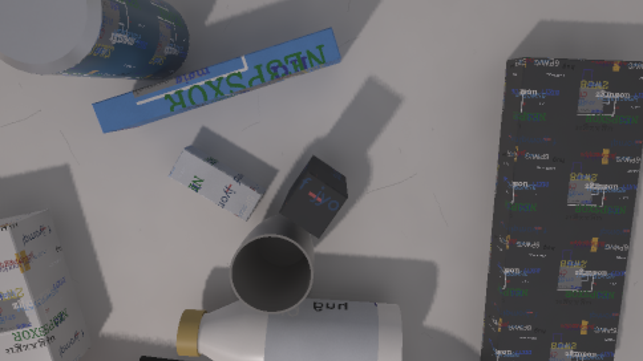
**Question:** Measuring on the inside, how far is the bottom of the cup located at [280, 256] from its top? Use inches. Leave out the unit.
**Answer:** 2.6

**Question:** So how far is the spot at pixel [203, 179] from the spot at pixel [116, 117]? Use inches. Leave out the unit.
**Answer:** 2.6

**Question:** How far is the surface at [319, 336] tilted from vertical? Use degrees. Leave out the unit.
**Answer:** 57

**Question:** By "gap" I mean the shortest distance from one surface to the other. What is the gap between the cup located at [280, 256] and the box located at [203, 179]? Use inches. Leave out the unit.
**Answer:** 0.3

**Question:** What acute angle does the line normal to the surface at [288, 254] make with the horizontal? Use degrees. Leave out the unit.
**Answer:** 90

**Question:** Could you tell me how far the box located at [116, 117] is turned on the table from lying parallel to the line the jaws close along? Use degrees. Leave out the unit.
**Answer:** 18

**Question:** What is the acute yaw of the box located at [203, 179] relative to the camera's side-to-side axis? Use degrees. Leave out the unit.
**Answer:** 31

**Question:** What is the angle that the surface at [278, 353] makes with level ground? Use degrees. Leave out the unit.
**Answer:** 8

